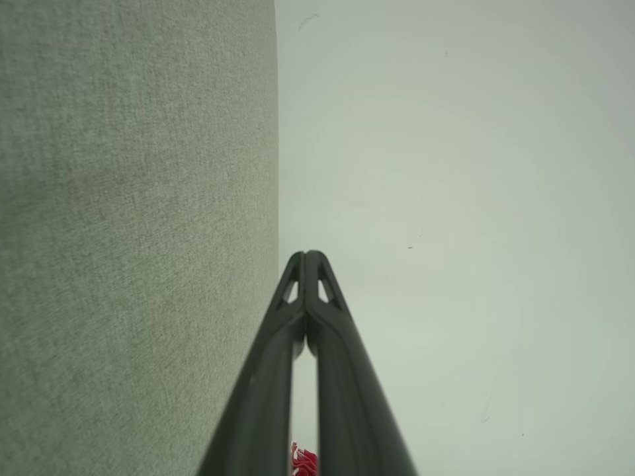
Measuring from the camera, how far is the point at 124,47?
117mm

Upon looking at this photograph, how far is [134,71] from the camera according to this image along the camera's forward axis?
12.4 centimetres

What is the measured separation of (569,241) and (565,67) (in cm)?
25.6

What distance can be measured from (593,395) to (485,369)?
0.195 metres

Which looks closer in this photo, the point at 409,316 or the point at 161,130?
the point at 161,130

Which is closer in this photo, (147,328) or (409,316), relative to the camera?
(147,328)

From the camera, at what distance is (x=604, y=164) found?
0.461 meters

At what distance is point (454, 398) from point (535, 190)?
1.365ft

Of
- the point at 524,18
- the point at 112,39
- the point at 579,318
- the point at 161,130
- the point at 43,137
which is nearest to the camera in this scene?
the point at 43,137

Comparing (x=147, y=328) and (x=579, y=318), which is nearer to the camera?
(x=147, y=328)

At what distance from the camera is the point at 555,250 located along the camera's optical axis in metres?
0.522

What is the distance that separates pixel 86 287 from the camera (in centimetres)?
11.5

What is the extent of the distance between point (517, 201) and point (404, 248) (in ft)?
0.606

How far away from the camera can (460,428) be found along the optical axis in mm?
654

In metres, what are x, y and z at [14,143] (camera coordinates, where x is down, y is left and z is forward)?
(-0.026, 0.084, 0.081)

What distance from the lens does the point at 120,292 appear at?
134mm

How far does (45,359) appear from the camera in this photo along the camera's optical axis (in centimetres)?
10.3

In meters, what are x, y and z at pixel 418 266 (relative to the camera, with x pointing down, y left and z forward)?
(0.050, -0.172, 0.570)

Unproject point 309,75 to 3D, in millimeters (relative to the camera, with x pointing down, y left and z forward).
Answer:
(-254, 13, 493)

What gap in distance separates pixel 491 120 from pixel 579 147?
0.126 meters

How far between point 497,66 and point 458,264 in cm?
30.4

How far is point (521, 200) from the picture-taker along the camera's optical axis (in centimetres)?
50.4

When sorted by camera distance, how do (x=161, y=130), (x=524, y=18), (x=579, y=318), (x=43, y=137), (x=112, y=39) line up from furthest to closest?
(x=579, y=318), (x=524, y=18), (x=161, y=130), (x=112, y=39), (x=43, y=137)
